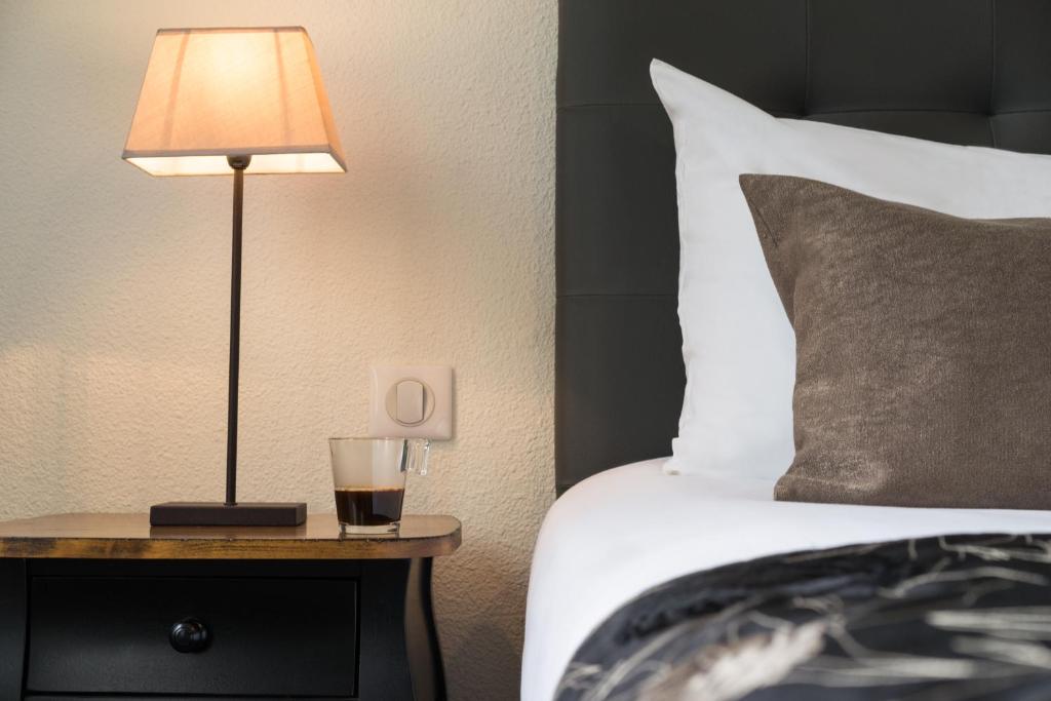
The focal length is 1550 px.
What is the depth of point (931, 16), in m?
1.516
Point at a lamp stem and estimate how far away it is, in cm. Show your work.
Position in the image: (234, 322)
Opposite edges: (231, 506), (237, 156)
Size in pixels = √((237 - 231)² + (506 - 156)²) = 350 px
True size ≈ 32.0 cm
Depth = focal length × true size / size in pixels = 1550 × 32.0 / 350 = 141.7 cm
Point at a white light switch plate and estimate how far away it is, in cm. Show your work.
Position in the image: (412, 401)
Opposite edges: (371, 404), (452, 398)
Size in pixels = √((452 - 371)² + (404 - 398)²) = 81 px
True size ≈ 8.2 cm
Depth = focal length × true size / size in pixels = 1550 × 8.2 / 81 = 156.9 cm
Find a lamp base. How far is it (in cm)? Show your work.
Position in the image: (227, 514)
Opposite edges: (149, 514), (305, 514)
Size in pixels = 305 - 149 = 156 px
True size ≈ 13.6 cm
Depth = focal length × true size / size in pixels = 1550 × 13.6 / 156 = 135.1 cm
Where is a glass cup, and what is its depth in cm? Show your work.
Position in the image: (374, 480)
Opposite edges: (345, 533), (396, 438)
Size in pixels = √((396 - 345)² + (533 - 438)²) = 108 px
True size ≈ 9.1 cm
Depth = focal length × true size / size in pixels = 1550 × 9.1 / 108 = 130.6 cm
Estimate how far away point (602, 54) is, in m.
1.526
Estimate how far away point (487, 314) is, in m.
1.585
